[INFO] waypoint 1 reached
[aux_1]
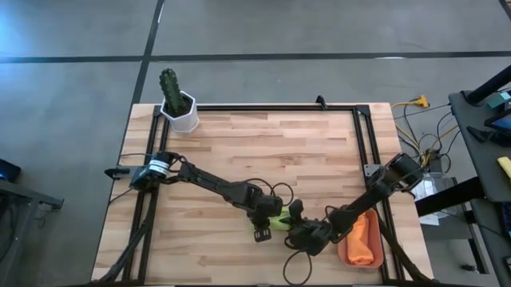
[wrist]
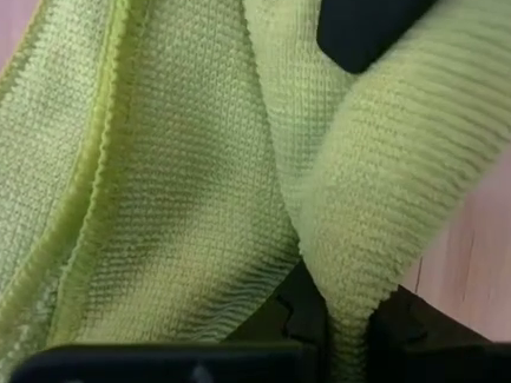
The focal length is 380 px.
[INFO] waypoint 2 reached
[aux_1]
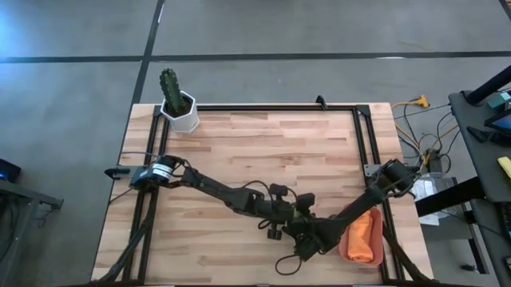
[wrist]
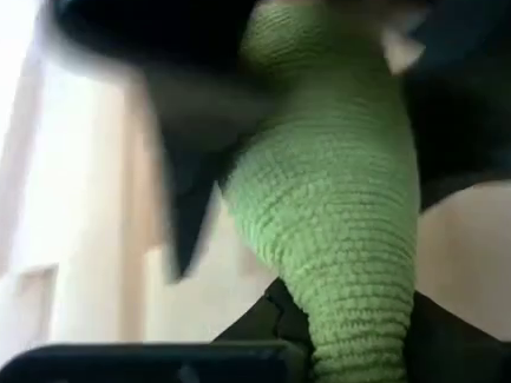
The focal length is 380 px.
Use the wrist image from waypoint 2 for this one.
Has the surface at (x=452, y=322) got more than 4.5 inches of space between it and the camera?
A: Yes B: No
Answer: B
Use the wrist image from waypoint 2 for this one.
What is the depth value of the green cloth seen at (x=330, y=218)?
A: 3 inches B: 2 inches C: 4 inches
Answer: A
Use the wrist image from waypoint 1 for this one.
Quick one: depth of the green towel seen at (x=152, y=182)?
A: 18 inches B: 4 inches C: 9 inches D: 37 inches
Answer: B
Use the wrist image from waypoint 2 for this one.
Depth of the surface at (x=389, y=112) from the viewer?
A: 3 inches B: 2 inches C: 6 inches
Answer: A
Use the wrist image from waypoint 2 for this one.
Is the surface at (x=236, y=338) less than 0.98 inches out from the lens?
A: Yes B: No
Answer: B
